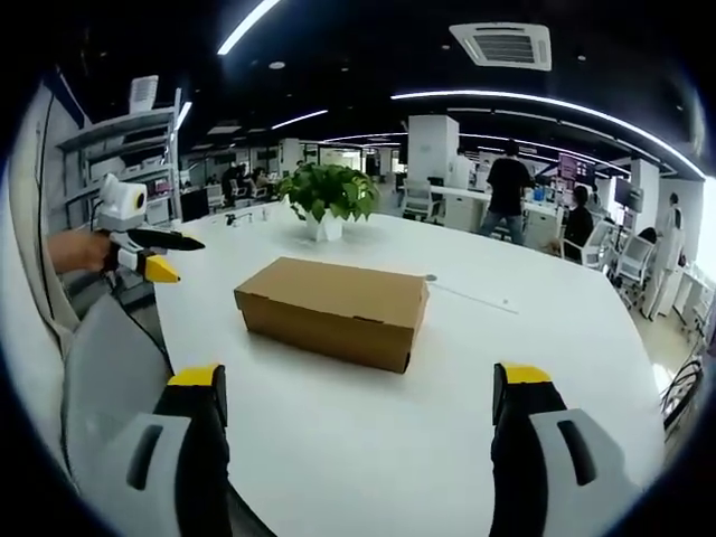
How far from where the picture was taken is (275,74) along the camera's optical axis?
2623 mm

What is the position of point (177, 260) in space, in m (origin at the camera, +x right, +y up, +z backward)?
(-0.707, 0.018, -0.721)

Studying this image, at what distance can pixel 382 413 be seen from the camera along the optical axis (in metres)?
0.255

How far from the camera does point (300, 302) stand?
334mm

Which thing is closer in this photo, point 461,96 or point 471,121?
point 461,96

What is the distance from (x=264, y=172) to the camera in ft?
18.501

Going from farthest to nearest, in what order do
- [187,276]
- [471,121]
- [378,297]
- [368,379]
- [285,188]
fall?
[471,121] → [285,188] → [187,276] → [378,297] → [368,379]

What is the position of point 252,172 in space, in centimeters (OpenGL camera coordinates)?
(-284.1, 244.8, -550.1)

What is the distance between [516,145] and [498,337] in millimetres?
2593

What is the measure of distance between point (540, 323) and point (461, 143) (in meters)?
6.686

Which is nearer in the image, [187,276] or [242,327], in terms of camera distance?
[242,327]

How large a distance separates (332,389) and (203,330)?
11.50 inches

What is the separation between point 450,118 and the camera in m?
4.644

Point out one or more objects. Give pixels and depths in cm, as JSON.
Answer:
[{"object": "round white tabletop", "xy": [537, 336], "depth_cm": 36.0}, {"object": "closed brown cardboard shoe box", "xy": [332, 309], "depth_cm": 31.8}]

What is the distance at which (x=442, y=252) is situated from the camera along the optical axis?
0.790 m

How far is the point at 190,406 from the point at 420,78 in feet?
14.386

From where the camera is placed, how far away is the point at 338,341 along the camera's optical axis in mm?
329

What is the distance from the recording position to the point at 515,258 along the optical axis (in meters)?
0.743
